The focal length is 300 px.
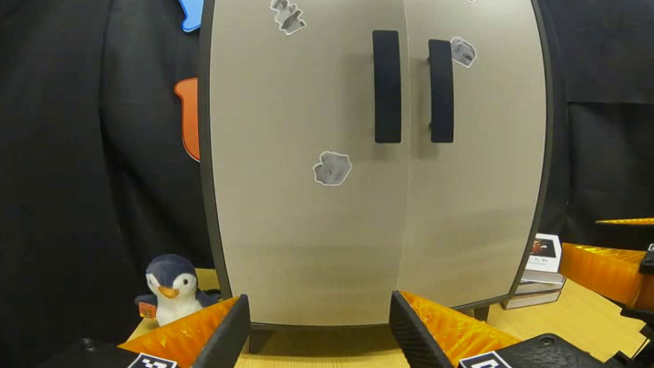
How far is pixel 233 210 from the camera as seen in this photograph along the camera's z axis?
32.8 centimetres

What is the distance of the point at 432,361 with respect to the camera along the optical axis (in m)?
0.086

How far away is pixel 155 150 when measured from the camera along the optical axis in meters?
0.782

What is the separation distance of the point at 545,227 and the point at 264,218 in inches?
44.66

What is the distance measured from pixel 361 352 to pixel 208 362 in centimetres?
44.5

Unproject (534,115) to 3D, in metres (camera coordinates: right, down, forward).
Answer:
(0.298, -0.107, 0.331)

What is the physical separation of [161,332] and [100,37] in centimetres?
93.7

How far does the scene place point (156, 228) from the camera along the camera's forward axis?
2.888 feet

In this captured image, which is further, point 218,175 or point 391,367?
point 391,367

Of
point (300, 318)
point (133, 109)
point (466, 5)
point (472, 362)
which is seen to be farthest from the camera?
point (133, 109)

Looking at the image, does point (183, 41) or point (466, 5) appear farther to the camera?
point (183, 41)

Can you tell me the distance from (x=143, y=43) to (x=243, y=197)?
78.0 centimetres

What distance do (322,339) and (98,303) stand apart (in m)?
0.716

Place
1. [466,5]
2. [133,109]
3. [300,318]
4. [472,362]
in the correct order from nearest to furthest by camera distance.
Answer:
1. [472,362]
2. [466,5]
3. [300,318]
4. [133,109]

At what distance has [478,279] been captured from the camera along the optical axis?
1.261ft

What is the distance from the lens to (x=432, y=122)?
0.310 metres

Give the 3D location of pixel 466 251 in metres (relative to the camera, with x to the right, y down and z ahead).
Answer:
(0.195, 0.109, 0.367)

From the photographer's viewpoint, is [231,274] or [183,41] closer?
[231,274]

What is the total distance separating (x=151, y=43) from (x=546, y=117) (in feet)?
3.348

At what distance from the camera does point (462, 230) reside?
0.356 meters

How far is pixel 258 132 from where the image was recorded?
30.8cm

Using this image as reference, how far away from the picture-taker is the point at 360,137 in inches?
12.38

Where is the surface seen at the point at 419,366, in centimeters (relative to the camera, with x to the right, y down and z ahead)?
(3.9, 8.8, 9.7)
